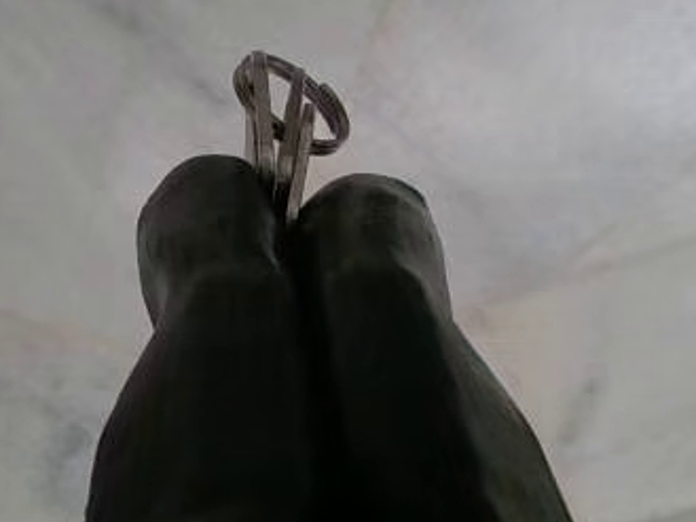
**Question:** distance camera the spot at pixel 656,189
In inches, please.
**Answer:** 26.9 in from the camera.

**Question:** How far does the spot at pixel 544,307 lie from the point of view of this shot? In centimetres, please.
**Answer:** Approximately 74.9 cm.

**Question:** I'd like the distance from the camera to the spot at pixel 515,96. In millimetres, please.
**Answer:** 640 mm, roughly.

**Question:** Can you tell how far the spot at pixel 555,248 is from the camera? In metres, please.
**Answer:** Roughly 0.715 m from the viewpoint.

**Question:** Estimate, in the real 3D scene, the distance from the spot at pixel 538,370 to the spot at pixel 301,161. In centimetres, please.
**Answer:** approx 71.8 cm

